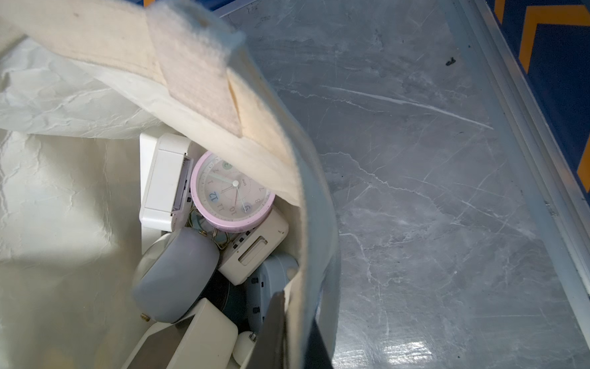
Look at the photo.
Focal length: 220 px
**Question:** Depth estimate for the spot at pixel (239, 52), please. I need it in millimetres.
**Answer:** 69 mm

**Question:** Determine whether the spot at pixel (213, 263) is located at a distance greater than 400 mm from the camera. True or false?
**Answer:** False

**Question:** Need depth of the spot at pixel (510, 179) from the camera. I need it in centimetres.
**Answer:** 27.8 cm

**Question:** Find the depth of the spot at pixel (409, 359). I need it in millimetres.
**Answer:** 277 mm

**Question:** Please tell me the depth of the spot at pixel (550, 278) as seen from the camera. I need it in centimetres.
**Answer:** 25.7 cm

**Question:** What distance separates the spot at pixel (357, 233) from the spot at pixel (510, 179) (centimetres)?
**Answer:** 19.2 cm

